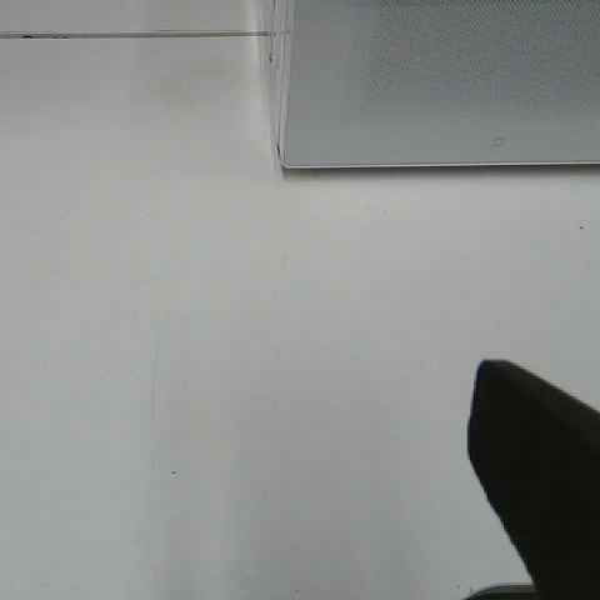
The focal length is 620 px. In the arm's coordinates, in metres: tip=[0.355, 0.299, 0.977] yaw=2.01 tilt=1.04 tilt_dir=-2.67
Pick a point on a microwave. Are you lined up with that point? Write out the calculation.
Microwave: pixel (381, 81)
Where the gripper would land if lowered straight down: below the image
Offset right in the image ≈ 0.112 m
Offset up in the image ≈ 0.354 m
Image right, in the arm's axes = (cos(yaw), sin(yaw)) = (cos(2.01), sin(2.01)) = (-0.425, 0.905)
Image up, in the arm's axes = (-sin(yaw), cos(yaw)) = (-0.905, -0.425)
Move = offset right × image right + offset up × image up = 0.112 × (-0.425, 0.905) + 0.354 × (-0.905, -0.425) = (-0.368, -0.049) m
Goal = tip + move = (0.355, 0.299) + (-0.368, -0.049) = (-0.013, 0.250) m
Distance to move = √((-0.368)² + (-0.049)²) = 0.371 m
Lined up (within 0.02 m)? 0.371 ≥ 0.02, so no
